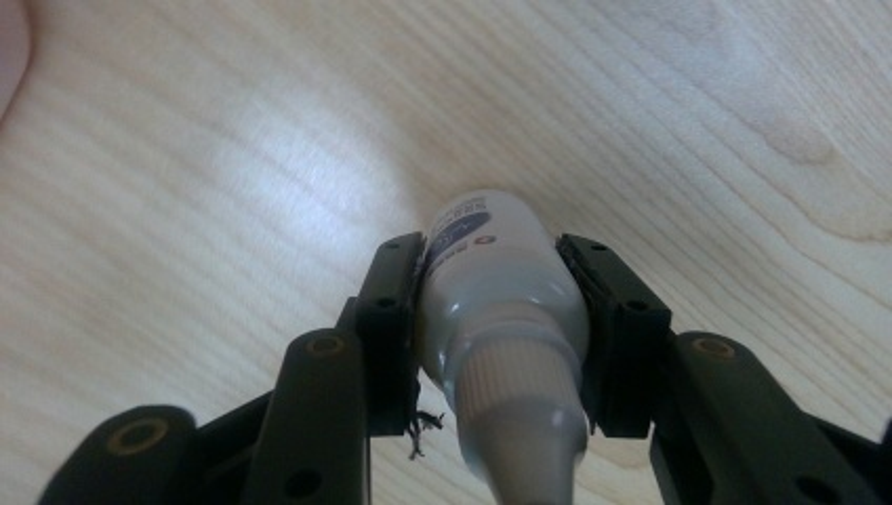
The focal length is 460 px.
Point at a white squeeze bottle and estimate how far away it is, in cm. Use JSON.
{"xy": [503, 316], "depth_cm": 7.2}
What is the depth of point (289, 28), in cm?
10.8
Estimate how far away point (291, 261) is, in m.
0.130
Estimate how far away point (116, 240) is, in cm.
12.7
